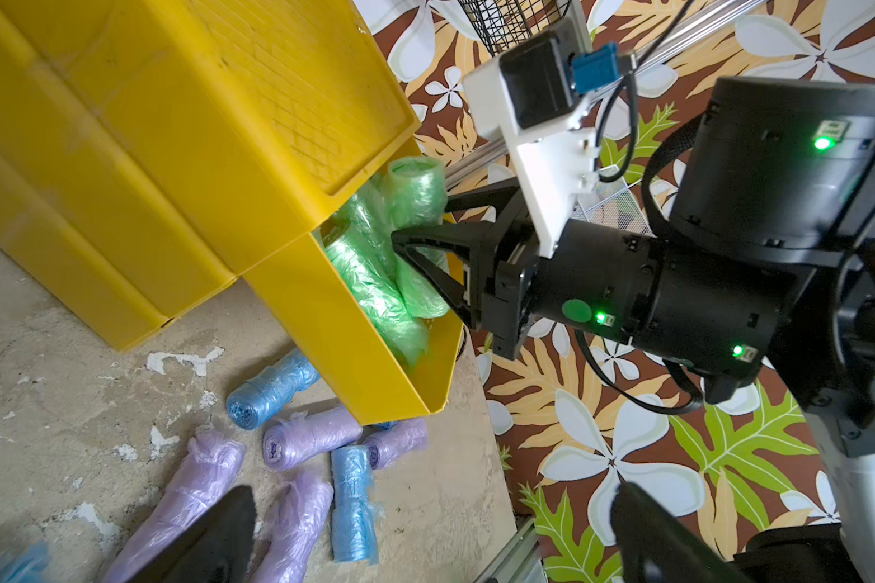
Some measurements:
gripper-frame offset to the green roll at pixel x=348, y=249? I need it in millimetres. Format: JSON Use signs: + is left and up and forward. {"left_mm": 60, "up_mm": 1, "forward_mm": 170}
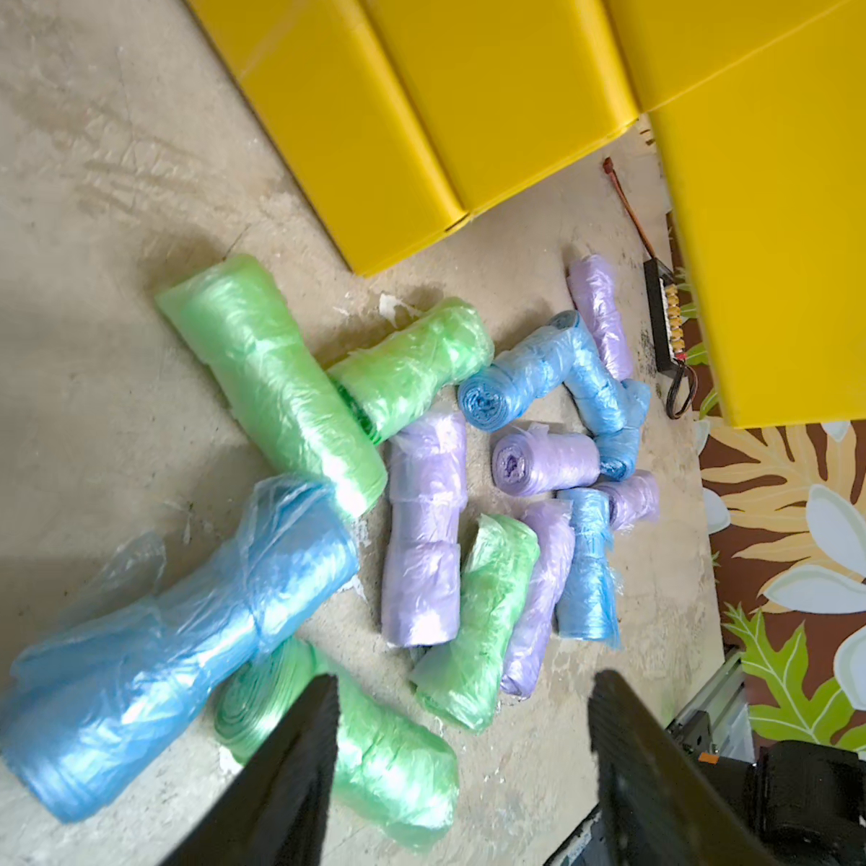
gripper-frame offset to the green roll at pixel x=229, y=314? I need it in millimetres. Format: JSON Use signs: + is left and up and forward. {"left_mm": 84, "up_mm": 44, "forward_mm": 104}
